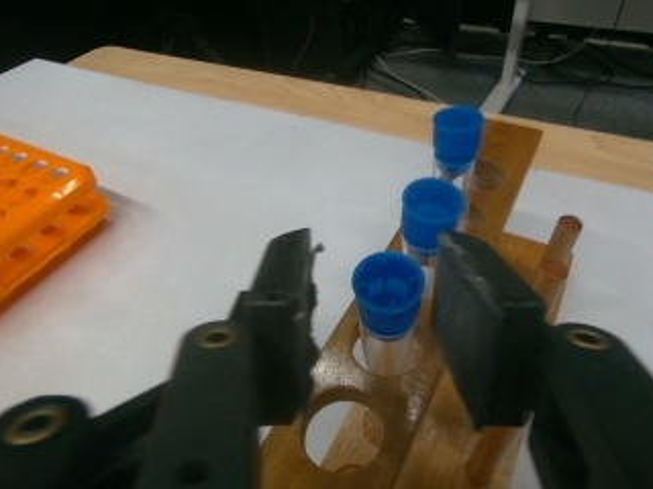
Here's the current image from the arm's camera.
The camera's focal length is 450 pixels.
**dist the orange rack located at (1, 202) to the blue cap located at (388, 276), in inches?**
10.9 inches

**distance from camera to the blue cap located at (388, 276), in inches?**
3.4 inches

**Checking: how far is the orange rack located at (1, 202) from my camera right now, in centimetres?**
26.6 centimetres

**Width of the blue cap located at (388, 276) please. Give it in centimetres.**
1.3 centimetres

